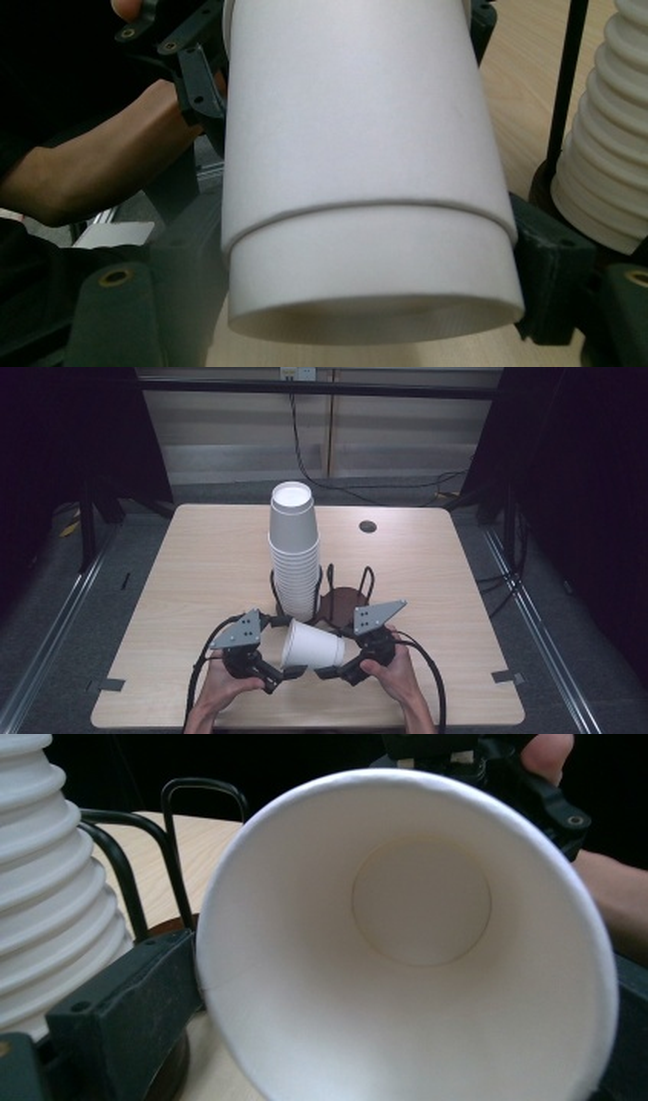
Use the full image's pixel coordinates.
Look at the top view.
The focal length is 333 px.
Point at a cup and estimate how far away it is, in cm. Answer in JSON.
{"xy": [359, 115], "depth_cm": 5.9}
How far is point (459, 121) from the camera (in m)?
0.06
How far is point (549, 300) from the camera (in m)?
0.07
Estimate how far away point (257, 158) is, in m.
0.06
